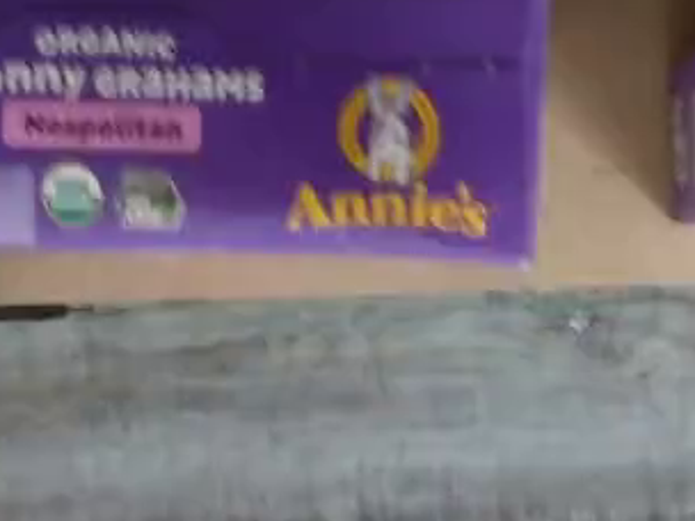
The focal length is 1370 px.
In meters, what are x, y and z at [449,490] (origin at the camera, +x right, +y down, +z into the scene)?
(0.036, 0.081, 0.487)

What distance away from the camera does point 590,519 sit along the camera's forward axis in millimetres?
483

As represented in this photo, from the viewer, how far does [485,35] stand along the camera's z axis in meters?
0.216

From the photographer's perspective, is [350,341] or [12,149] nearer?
[12,149]

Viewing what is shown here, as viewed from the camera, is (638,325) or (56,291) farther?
(638,325)

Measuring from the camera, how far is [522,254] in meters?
0.217

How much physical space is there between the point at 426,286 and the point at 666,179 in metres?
0.078

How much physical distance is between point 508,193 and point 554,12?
21.3 cm

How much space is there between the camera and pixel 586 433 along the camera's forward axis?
0.484 m

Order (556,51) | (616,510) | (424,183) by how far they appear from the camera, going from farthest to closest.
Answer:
(616,510) > (556,51) > (424,183)

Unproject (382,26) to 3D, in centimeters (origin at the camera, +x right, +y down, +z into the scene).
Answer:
(0.6, -3.7, 21.6)

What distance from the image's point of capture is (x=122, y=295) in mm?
424

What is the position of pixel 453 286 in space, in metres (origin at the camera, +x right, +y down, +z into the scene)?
(0.032, 0.008, 0.420)

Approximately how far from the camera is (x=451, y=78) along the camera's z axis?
0.707 ft

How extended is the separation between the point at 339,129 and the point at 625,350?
0.291 m

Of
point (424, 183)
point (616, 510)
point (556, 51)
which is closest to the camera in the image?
point (424, 183)

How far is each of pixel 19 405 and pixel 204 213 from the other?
30.4 centimetres

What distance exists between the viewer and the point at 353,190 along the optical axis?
0.706 feet

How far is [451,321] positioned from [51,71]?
28.9 cm

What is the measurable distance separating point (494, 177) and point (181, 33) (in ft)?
0.177

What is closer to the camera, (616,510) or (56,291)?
(56,291)

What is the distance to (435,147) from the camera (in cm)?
21.5

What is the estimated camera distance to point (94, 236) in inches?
8.60
